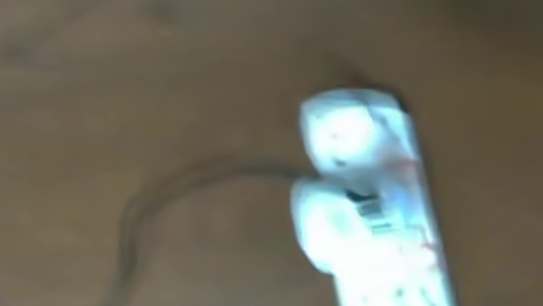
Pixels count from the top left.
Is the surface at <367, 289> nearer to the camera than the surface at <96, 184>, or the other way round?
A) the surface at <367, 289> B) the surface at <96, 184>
A

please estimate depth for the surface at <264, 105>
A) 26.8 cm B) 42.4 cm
B

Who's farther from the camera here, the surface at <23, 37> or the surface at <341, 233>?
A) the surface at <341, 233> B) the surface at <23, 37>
B

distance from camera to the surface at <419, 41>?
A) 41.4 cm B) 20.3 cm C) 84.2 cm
A

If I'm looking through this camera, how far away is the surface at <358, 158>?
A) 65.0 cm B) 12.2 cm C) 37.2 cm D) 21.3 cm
C

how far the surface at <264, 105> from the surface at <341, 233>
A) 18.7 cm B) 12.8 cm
B

